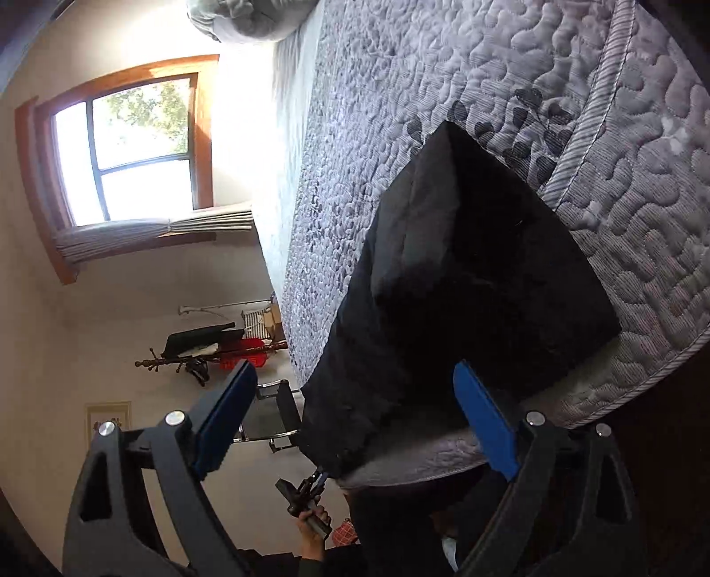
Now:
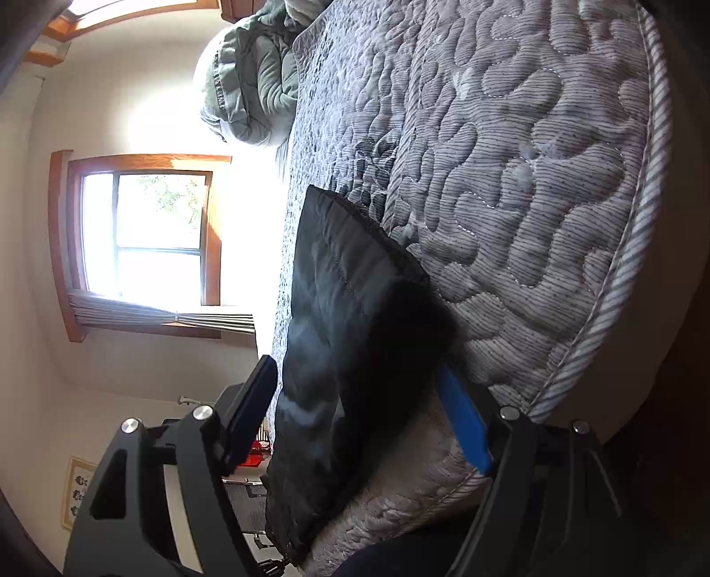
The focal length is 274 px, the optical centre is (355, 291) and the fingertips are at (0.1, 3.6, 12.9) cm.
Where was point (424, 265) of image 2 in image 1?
[601, 259]
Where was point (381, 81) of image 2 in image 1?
[557, 38]
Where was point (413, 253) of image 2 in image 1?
[585, 239]
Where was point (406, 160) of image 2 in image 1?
[592, 149]
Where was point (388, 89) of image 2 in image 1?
[565, 52]
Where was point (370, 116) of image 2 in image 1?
[539, 67]
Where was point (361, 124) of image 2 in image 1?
[522, 68]
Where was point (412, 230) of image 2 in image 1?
[594, 221]
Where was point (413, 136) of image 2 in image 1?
[602, 128]
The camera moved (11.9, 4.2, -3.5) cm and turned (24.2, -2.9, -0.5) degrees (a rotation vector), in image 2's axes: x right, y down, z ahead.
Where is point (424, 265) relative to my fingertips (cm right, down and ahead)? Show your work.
Match in image 1: (601, 259)
Lens distortion: too large to triangulate
Depth ≈ 14.0 cm
Right of the camera = (x - centre x) * depth / focal length = (424 - 355) * 14.0 / 274 = 3.5 cm
Down from the camera = (y - centre y) * depth / focal length = (265 - 291) * 14.0 / 274 = -1.3 cm
From the fingertips = (right, down, depth) - fingertips = (3.5, -1.3, 14.0) - (0.1, 3.6, 12.9) = (3.4, -4.9, 1.1) cm
Between the fingers? no
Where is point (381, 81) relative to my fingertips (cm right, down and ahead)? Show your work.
Match in image 1: (557, 38)
Lens distortion: too large to triangulate
Depth ≈ 16.7 cm
Right of the camera ≈ 2.0 cm
Down from the camera ≈ -16.4 cm
From the fingertips = (right, down, depth) - fingertips = (2.0, -16.4, 16.7) - (0.1, 3.6, 12.9) = (1.9, -20.0, 3.8) cm
Between the fingers? no
